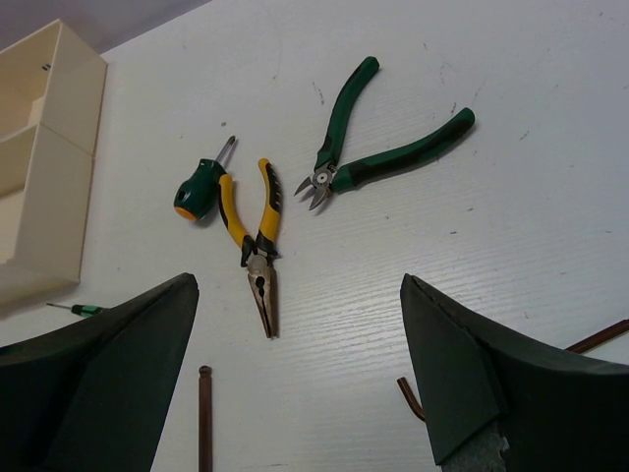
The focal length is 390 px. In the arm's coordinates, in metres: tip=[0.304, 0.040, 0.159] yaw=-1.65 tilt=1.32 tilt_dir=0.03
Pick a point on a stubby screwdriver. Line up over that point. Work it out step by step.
Stubby screwdriver: at (198, 192)
Where the gripper would land: (383, 343)
Gap right in the picture ≈ -0.156 m
Gap up in the picture ≈ 0.139 m
Picture right, in the arm's axes = (cos(yaw), sin(yaw)) = (cos(-1.65), sin(-1.65)) = (-0.079, -0.997)
Picture up, in the arm's axes = (-sin(yaw), cos(yaw)) = (0.997, -0.079)
Move = gap right × picture right + gap up × picture up = -0.156 × (-0.079, -0.997) + 0.139 × (0.997, -0.079) = (0.151, 0.145) m
Goal = tip + move = (0.304, 0.040) + (0.151, 0.145) = (0.455, 0.185) m
Length of the move = √(0.151² + 0.145²) = 0.209 m
Lined up before moving (within 0.02 m)? 0.209 ≥ 0.02, so no
